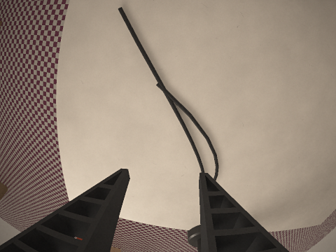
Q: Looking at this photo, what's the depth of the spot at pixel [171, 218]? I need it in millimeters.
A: about 292 mm
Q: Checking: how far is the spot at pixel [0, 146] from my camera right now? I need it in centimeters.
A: about 139.3 cm
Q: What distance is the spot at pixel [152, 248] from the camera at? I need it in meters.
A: about 2.016 m
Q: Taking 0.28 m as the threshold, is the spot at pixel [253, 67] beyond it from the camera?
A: no
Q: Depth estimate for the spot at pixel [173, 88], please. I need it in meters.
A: about 0.186 m
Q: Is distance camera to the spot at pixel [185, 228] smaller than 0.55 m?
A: yes
